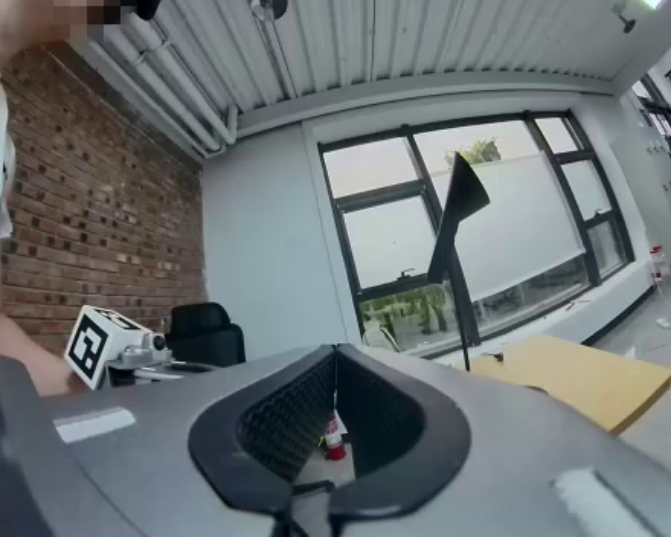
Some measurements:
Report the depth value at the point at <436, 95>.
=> The point at <436, 95> sits about 176 centimetres away.
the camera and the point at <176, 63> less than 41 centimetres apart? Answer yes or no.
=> No
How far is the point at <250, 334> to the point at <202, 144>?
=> Roughly 161 centimetres.
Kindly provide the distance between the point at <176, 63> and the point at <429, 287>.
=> My estimate is 245 centimetres.
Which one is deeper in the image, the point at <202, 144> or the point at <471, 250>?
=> It's the point at <471, 250>.
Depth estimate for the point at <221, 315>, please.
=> Roughly 129 centimetres.
